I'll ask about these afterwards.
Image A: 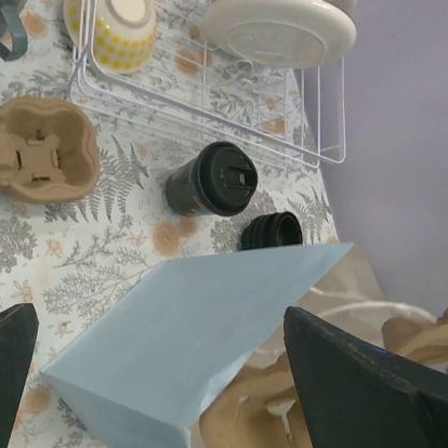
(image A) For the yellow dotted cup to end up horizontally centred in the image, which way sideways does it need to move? right
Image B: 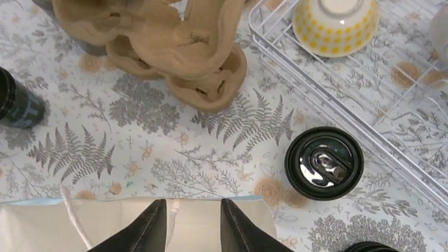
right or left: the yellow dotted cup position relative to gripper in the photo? right
